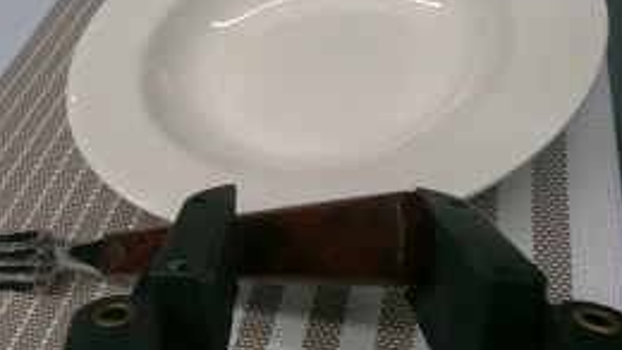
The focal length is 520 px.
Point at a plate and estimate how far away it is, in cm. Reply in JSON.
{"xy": [345, 51], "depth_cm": 24.0}
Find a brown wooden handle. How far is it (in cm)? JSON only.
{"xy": [348, 243], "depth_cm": 9.5}
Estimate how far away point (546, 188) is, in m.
0.19
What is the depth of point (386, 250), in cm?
9.1
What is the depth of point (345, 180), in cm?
17.1
